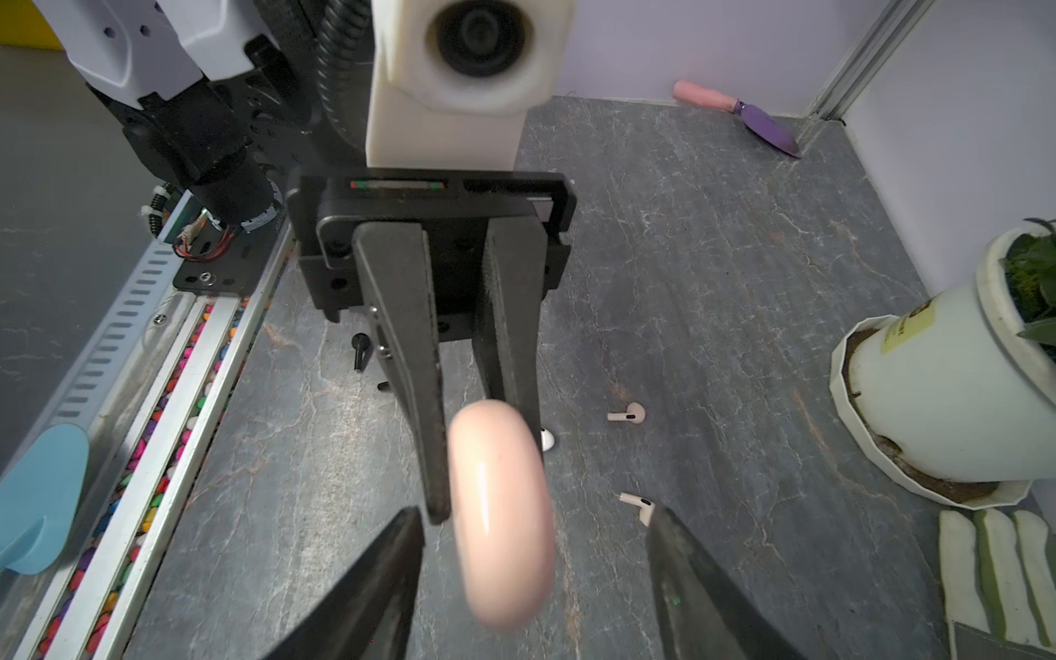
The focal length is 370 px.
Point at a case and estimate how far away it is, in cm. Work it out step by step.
Location: (501, 515)
Edges: (453, 521), (551, 504)
Size in pixels = √((551 - 453)² + (521 - 504)²) = 99 px
Actual size ≈ 2.4 cm
Depth = focal length × actual size / size in pixels = 370 × 2.4 / 99 = 9.0 cm
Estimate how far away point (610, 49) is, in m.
0.540
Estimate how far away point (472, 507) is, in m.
0.084
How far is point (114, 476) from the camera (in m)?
0.288
